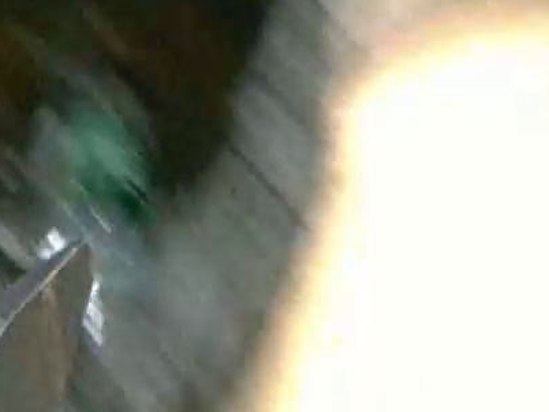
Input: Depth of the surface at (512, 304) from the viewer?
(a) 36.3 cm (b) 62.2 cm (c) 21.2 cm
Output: b
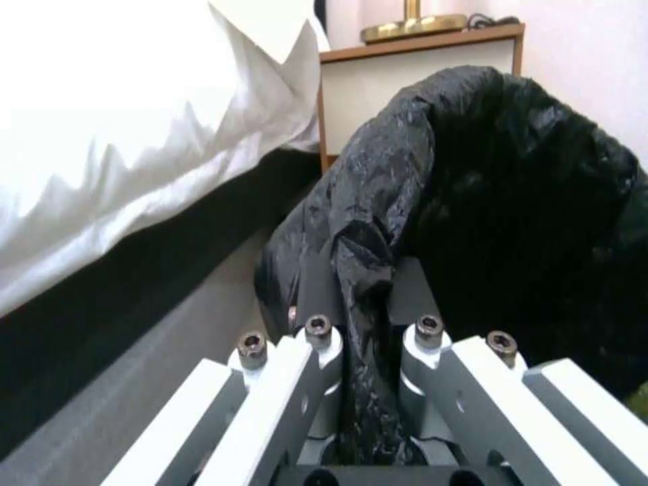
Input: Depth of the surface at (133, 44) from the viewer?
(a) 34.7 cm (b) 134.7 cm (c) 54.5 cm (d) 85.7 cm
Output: a
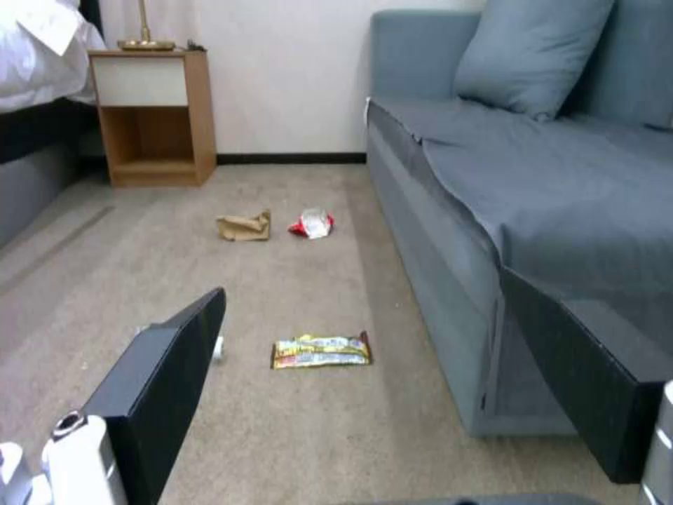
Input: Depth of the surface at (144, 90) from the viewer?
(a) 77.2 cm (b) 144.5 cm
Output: b
